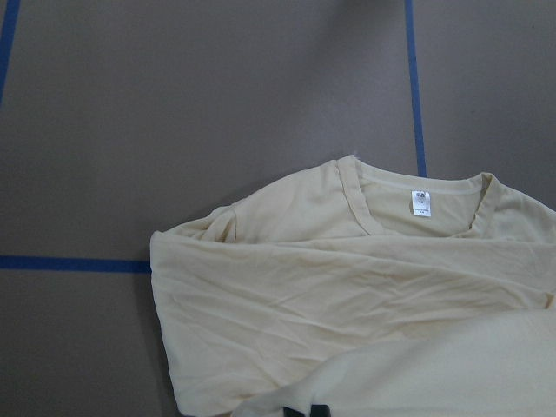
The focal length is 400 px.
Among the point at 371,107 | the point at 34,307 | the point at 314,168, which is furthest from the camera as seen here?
the point at 371,107

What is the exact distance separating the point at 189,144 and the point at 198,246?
96mm

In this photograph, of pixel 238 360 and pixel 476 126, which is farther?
pixel 476 126

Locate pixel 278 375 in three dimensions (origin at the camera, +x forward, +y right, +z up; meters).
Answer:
(0.334, 0.000, -0.136)

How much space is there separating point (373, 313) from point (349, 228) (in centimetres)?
8.1

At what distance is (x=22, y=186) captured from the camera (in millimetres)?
321

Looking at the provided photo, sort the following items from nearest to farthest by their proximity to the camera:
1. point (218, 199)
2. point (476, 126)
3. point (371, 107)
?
point (218, 199) < point (371, 107) < point (476, 126)

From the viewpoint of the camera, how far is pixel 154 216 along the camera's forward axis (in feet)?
1.125

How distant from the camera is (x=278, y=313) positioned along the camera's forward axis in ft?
1.138

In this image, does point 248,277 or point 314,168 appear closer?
point 248,277

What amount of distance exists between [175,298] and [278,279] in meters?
0.088

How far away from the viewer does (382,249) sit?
0.387 meters

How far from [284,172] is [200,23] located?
169 mm

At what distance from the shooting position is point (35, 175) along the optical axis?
325 mm

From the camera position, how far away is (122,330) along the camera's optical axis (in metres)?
0.316

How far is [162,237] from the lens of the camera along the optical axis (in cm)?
32.2

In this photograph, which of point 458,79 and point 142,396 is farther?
point 458,79

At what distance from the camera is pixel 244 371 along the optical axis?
0.328 metres

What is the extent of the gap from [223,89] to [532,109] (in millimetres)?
375

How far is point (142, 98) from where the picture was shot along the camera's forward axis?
36.3 cm

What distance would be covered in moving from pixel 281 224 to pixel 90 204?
6.37 inches

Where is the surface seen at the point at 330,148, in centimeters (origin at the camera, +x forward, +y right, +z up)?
(40.3, 5.2, 6.3)

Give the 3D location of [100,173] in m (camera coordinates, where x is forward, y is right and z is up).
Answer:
(0.339, -0.149, 0.032)
